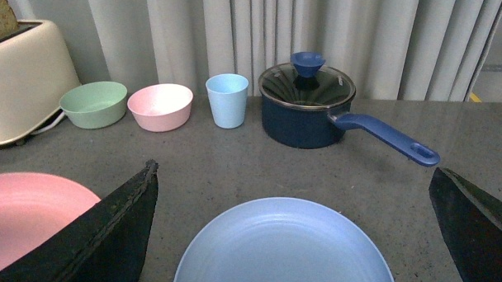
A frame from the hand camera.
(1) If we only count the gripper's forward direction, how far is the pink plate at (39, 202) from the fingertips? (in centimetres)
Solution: 20.9 centimetres.
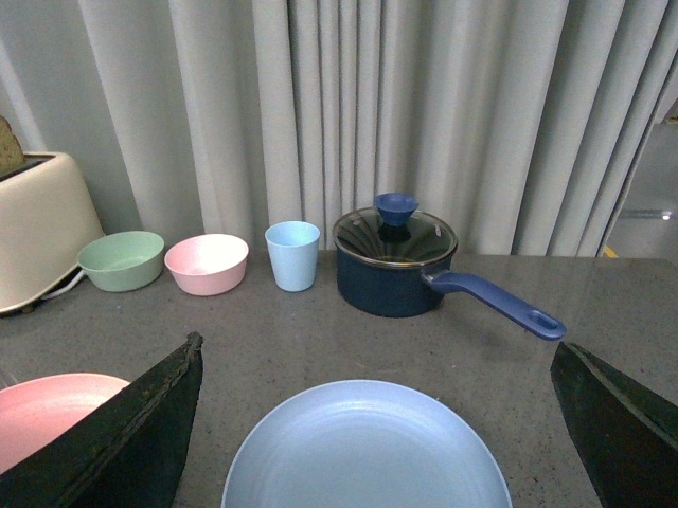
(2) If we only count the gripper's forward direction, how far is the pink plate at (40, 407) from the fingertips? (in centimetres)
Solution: 19.2 centimetres.
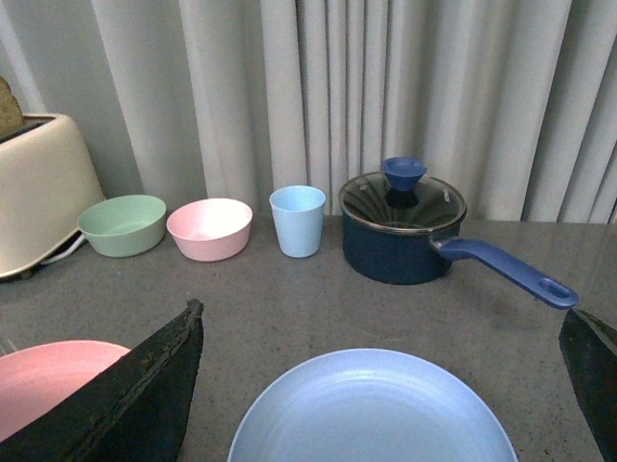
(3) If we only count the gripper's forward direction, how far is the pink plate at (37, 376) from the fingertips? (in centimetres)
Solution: 19.2 centimetres.
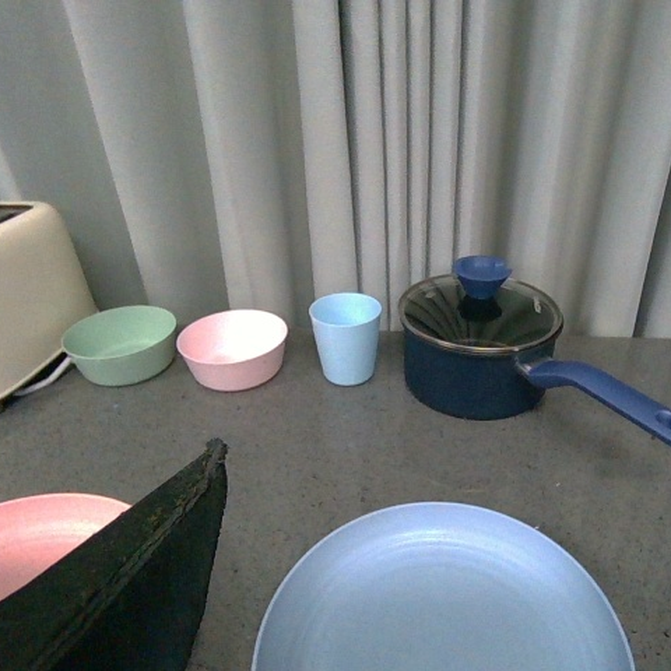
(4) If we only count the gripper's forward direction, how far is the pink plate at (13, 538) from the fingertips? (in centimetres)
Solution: 19.2 centimetres.
